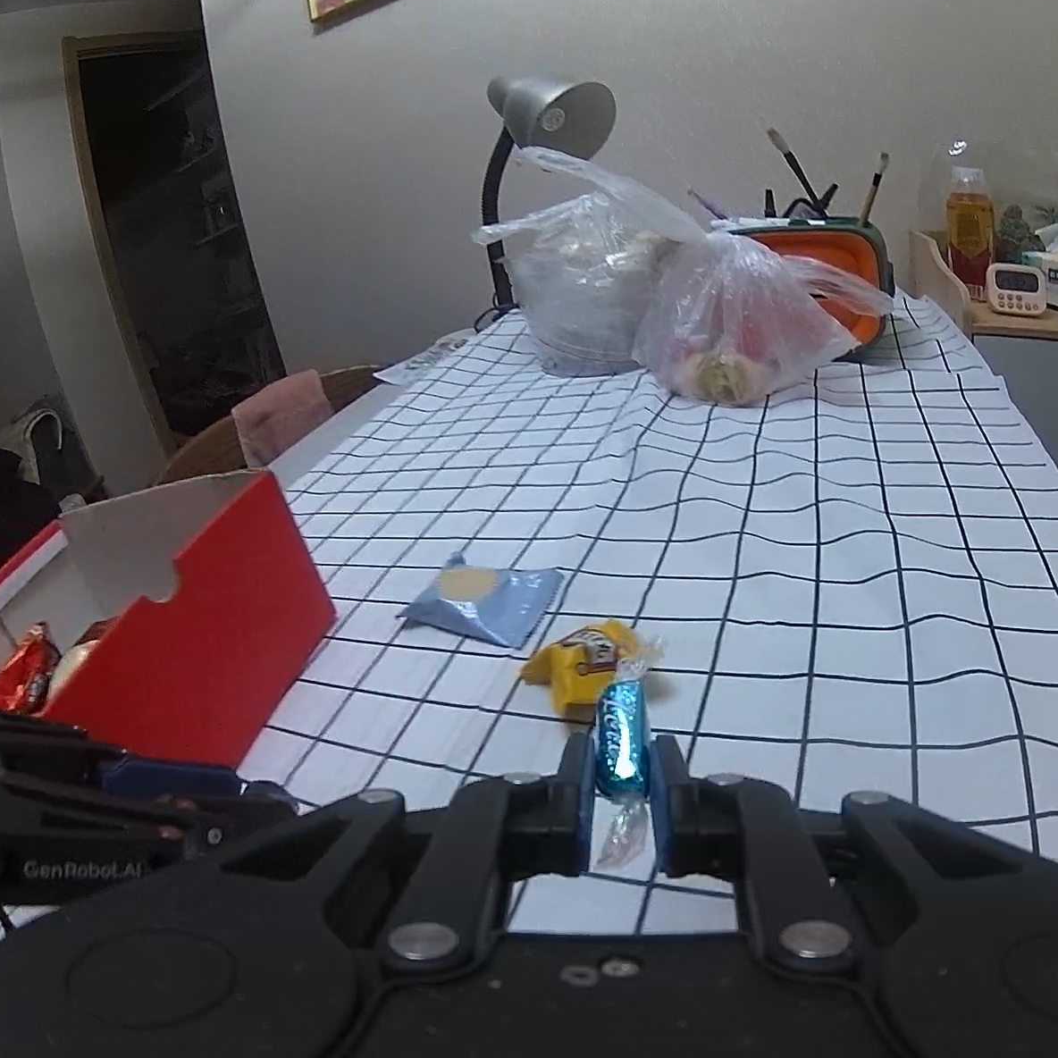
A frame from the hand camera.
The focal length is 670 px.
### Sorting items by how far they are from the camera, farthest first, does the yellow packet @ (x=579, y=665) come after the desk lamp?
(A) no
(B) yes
B

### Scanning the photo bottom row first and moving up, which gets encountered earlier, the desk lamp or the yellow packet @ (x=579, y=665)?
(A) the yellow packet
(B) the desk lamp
A

